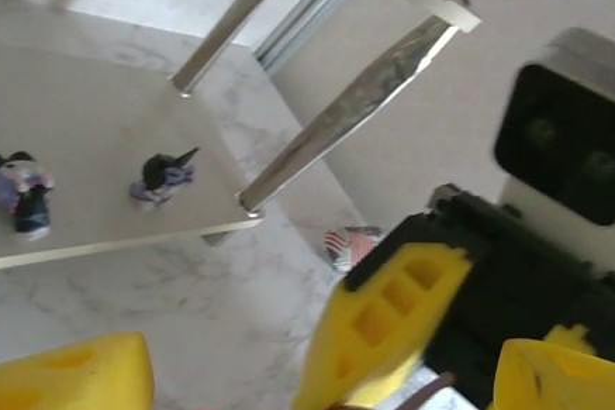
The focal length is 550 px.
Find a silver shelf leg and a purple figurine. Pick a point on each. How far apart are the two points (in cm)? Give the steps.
Silver shelf leg: at (396, 68), depth: about 46.5 cm
Purple figurine: at (14, 182), depth: about 35.1 cm
Difference across the image: about 27.8 cm
Depth difference = 46.5 - 35.1 = 11.4 cm
Distance = sqrt(difference across the image^2 + depth difference^2) = sqrt(27.8^2 + 11.4^2) = 30.0 cm
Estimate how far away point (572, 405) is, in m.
0.07
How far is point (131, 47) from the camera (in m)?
0.71
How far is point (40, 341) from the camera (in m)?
0.40
